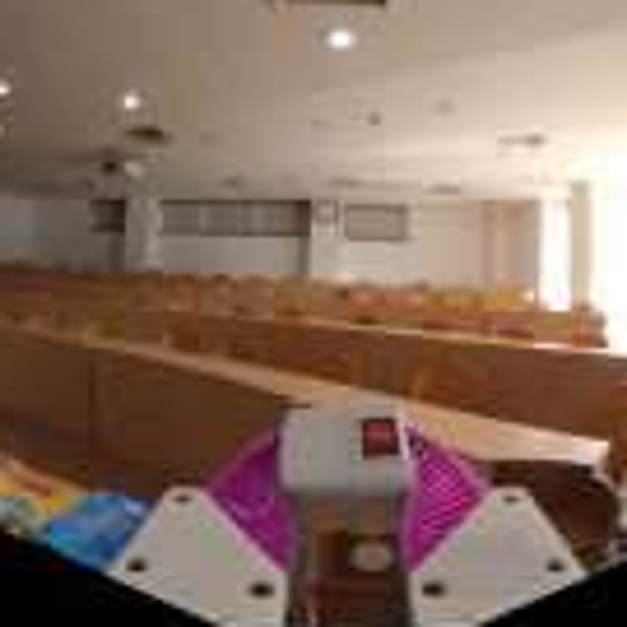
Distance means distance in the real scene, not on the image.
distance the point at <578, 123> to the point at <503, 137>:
2.3 ft.
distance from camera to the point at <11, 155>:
11.0 ft.
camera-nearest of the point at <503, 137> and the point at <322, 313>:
The point at <503, 137>.
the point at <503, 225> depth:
21.1 ft.
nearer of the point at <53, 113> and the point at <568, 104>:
The point at <568, 104>.
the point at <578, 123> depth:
7.6 ft.
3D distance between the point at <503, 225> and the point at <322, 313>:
13.8 ft.
